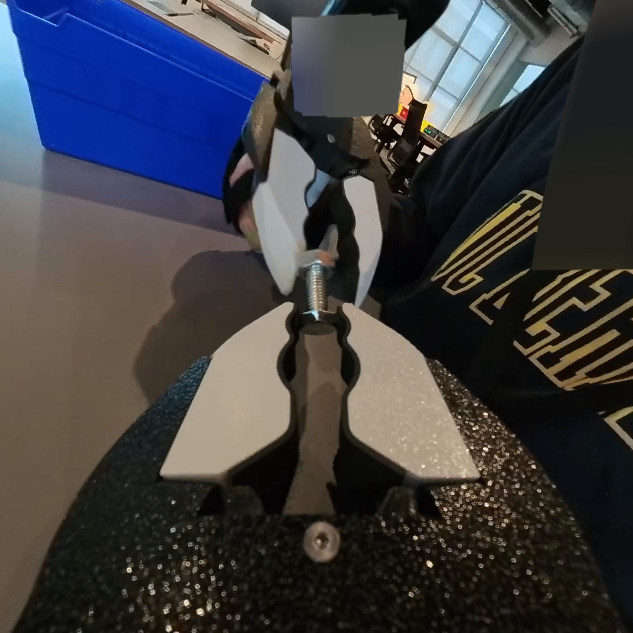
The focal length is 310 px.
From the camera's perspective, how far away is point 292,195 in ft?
0.53

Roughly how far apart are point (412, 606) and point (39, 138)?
1.355 feet

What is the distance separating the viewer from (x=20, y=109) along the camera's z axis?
0.31m

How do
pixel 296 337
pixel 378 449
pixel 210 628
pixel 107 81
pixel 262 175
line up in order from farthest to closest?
pixel 107 81 > pixel 262 175 > pixel 296 337 > pixel 378 449 > pixel 210 628

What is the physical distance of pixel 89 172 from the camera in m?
0.28

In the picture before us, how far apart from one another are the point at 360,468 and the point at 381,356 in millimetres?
35

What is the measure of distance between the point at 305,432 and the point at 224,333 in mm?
88

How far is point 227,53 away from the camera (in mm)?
1617

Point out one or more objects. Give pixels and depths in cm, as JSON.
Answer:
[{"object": "silver bolt", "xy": [316, 289], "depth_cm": 13.1}, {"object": "blue plastic bin", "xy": [131, 102], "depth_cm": 26.4}, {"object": "silver nut", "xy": [314, 257], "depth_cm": 13.7}, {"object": "brown table", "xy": [52, 319], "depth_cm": 16.9}]

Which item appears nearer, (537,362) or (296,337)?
(296,337)

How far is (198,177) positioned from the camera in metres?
0.33

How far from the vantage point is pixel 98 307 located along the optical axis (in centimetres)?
18.7

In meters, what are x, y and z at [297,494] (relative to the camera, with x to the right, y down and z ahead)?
(-0.010, 0.093, 0.156)

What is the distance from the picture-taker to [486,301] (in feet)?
0.67

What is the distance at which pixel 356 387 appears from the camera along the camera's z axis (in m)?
0.08

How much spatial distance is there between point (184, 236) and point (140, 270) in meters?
0.07

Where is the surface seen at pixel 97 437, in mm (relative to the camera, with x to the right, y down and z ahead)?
(-99, 55, 137)

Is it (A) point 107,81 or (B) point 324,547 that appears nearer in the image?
(B) point 324,547
